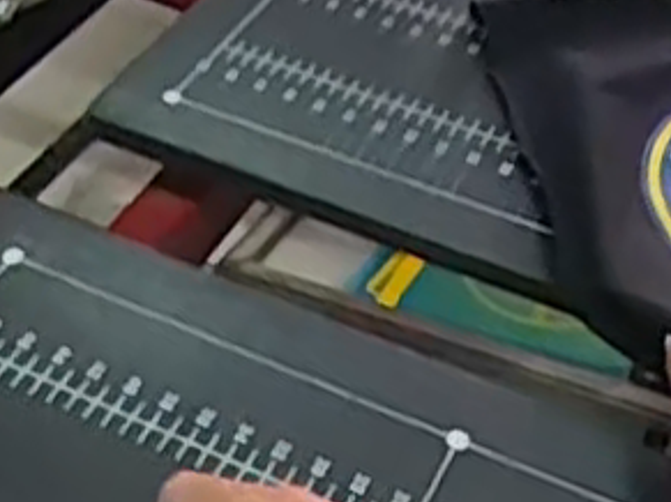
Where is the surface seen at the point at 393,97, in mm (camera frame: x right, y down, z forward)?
(34, -92, 840)

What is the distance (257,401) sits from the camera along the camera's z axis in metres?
0.674

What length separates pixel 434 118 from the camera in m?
0.826

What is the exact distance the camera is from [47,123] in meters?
1.956

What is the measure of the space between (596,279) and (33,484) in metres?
0.287

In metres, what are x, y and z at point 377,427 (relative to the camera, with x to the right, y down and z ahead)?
(0.019, 0.082, 0.666)

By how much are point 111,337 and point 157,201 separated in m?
0.159

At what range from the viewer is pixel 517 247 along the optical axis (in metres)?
0.749

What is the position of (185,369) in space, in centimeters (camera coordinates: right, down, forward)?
(-7.2, 5.6, 68.6)

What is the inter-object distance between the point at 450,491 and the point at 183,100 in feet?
0.982

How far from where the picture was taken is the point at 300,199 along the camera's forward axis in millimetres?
785

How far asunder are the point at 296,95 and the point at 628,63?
8.01 inches

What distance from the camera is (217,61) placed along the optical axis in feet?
2.816

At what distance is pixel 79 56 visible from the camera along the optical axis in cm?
196.4

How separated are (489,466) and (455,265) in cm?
13.5

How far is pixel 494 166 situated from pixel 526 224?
0.047 metres

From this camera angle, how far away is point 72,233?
76.7 cm

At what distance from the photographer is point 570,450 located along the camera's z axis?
0.652m
